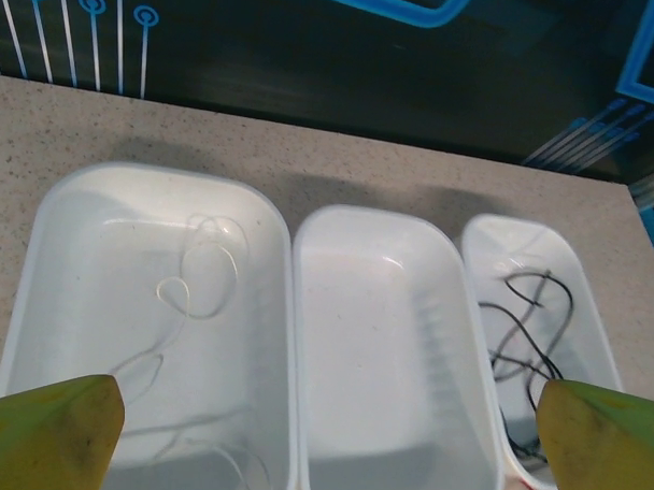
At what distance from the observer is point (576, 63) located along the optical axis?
0.431 m

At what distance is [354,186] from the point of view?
0.449m

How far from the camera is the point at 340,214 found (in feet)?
1.139

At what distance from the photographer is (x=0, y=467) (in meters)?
0.061

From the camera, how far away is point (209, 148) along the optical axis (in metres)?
0.394

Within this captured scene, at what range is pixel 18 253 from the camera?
0.295 m

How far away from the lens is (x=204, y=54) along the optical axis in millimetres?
358

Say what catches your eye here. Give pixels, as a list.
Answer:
- loose white strand (199,274)
- thin black cable (523,319)

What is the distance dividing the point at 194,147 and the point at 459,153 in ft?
1.126

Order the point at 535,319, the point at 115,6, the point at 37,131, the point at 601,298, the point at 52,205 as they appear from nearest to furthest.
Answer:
1. the point at 52,205
2. the point at 115,6
3. the point at 37,131
4. the point at 535,319
5. the point at 601,298

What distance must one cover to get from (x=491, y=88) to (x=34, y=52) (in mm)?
426

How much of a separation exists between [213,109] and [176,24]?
0.318ft

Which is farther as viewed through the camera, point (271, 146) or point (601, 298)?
point (601, 298)

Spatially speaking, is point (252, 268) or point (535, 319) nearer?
point (252, 268)

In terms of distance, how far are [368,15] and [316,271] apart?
22.2cm

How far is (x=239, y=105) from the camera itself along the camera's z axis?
420mm

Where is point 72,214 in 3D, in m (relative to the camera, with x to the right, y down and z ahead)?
(-0.177, -0.021, 0.287)

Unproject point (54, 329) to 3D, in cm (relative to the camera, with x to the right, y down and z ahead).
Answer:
(-18.3, 5.7, 27.6)
